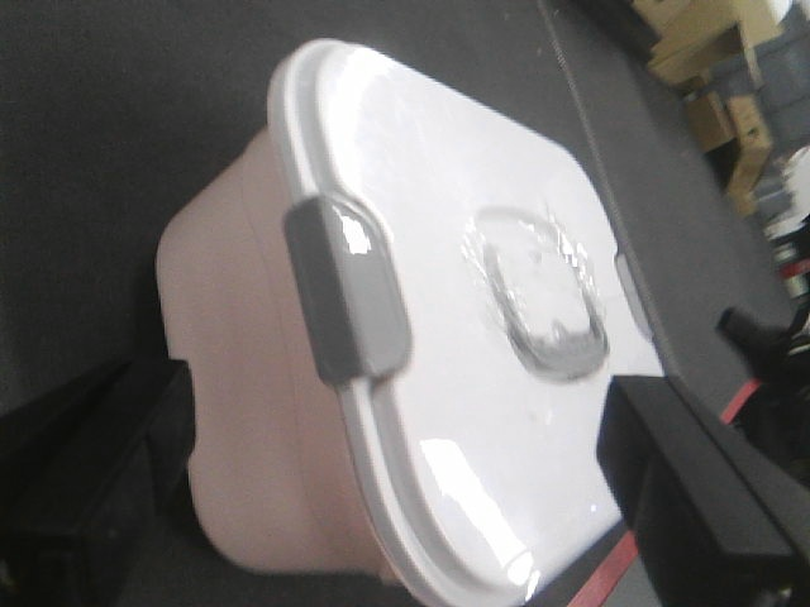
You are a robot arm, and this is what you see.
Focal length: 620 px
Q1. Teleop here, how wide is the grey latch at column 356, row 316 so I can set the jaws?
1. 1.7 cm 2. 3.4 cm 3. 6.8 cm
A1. 2.

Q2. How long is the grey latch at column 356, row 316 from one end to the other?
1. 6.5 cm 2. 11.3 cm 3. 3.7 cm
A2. 1.

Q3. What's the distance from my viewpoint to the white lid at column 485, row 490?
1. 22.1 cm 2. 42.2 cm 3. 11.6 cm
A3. 1.

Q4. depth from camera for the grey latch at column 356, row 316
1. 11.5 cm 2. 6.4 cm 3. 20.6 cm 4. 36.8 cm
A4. 3.

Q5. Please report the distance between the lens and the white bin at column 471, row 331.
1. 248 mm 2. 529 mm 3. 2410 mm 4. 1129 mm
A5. 1.

